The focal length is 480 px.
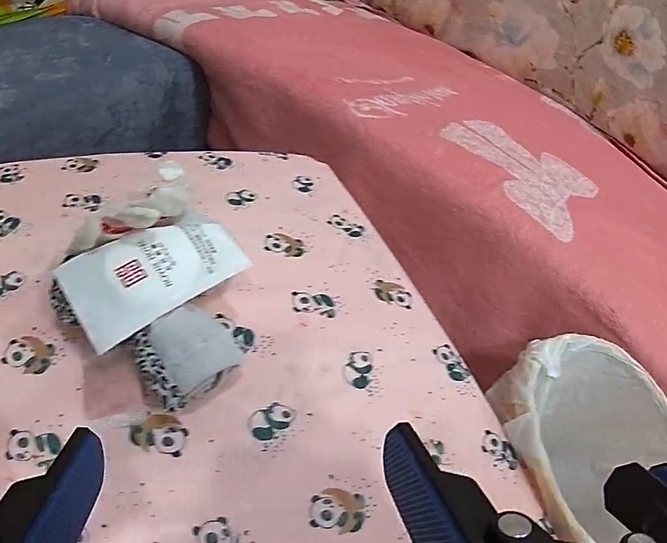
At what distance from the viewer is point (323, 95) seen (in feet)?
1.928

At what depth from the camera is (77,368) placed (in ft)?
0.853

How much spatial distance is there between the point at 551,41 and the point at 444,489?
1.108 m

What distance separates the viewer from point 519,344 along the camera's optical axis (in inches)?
20.40

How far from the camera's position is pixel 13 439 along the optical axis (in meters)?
0.212

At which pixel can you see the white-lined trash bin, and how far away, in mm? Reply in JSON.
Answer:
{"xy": [599, 420], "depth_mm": 466}

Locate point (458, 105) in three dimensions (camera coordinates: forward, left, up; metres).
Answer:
(0.702, -0.202, 0.257)

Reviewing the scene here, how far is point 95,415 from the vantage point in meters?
0.243

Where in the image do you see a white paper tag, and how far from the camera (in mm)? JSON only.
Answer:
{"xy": [149, 280], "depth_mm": 263}

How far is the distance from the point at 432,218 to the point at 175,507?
1.374 ft

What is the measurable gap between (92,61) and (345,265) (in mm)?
536

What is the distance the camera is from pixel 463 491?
0.298ft

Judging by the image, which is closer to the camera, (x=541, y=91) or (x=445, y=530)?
(x=445, y=530)

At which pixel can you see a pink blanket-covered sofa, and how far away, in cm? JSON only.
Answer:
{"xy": [506, 171], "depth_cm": 56.5}

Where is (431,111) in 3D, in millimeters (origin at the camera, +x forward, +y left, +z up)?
(641, -144, 224)

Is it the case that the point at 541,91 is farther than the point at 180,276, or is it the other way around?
the point at 541,91

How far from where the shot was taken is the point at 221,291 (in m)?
0.344

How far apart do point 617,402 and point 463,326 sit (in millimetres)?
208

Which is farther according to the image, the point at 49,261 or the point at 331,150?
the point at 331,150

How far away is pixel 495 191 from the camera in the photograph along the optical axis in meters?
0.517
